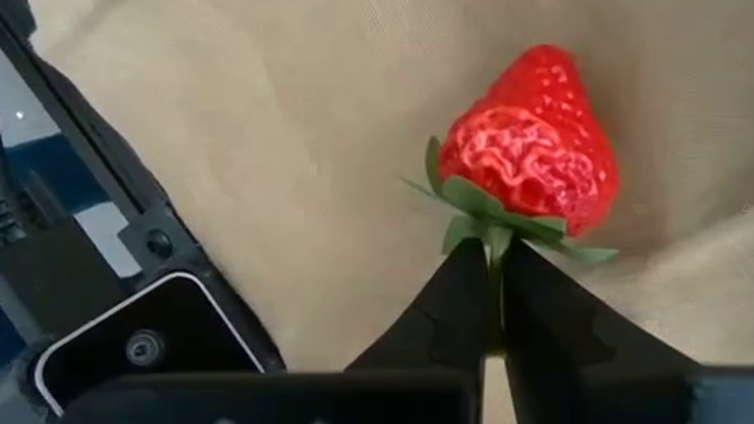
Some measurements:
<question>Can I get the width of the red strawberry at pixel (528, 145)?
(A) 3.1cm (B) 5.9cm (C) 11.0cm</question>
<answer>(A) 3.1cm</answer>
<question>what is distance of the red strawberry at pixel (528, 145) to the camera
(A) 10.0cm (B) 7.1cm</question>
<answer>(A) 10.0cm</answer>
